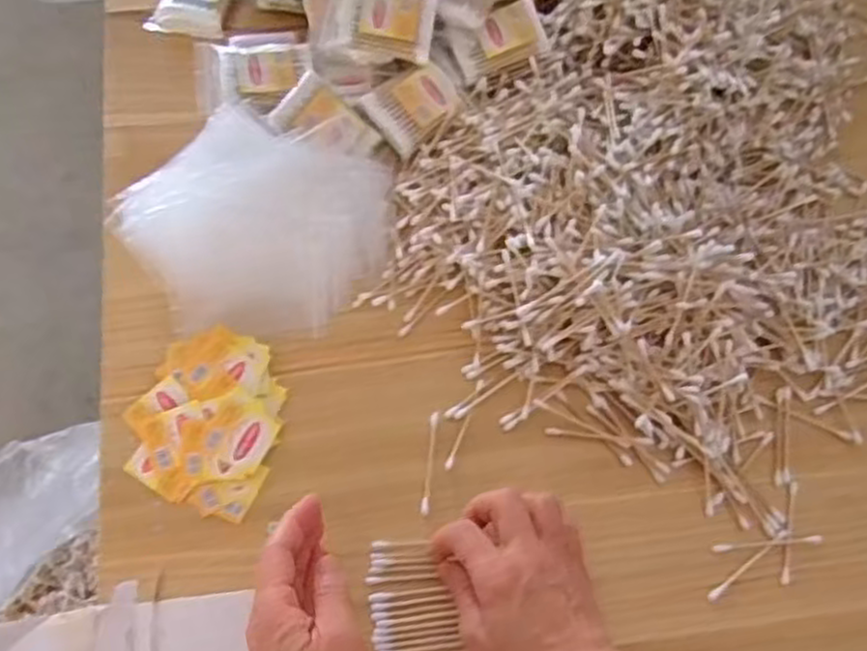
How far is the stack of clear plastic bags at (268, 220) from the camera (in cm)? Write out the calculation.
Edges: (110, 220), (392, 220)
True size ≈ 19.9 cm
Size in the image = 392 − 110 = 282 px
Focal length ≈ 750 px
Depth = focal length × true size / size in the image = 750 × 19.9 / 282 = 52.9 cm
